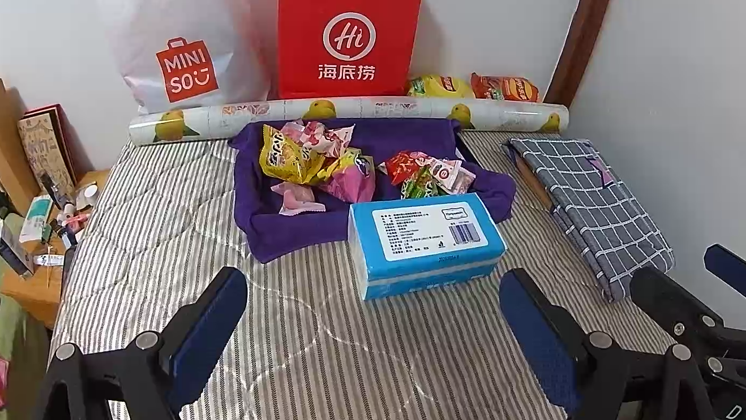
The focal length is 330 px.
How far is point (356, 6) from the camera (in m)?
0.462
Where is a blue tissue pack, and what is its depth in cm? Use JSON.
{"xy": [425, 242], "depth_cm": 32.2}
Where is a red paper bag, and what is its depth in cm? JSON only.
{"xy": [349, 32], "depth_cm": 48.9}
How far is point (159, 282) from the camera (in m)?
0.300
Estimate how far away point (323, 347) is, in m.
0.281
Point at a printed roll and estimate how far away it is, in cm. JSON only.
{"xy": [349, 108], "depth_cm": 52.1}
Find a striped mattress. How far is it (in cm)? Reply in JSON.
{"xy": [325, 369], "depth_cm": 26.6}
